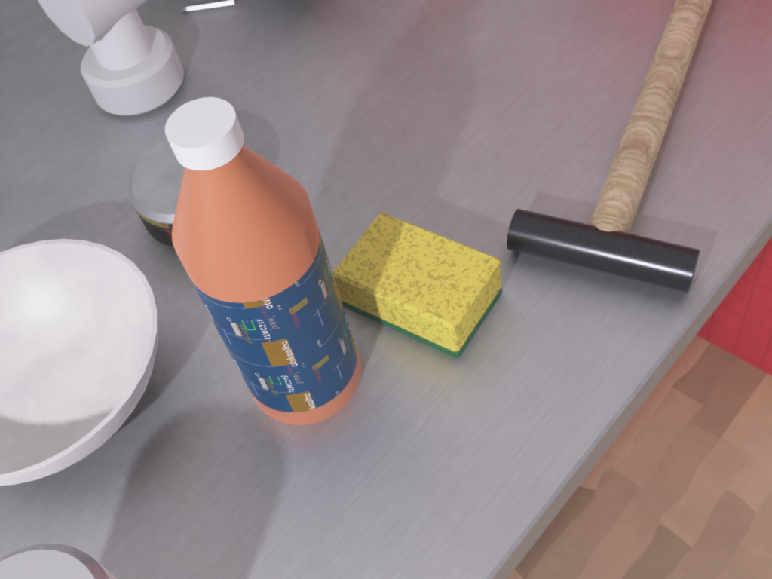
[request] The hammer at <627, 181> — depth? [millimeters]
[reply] 551 mm.
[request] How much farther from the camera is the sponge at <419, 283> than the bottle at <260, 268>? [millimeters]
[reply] 118 mm.
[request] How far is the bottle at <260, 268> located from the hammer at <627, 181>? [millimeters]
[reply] 262 mm.
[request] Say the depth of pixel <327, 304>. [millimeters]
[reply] 451 mm.
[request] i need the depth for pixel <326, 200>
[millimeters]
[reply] 613 mm.
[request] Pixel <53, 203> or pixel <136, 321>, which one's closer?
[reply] Pixel <136, 321>.
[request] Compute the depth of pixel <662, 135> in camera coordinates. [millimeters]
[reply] 582 mm.
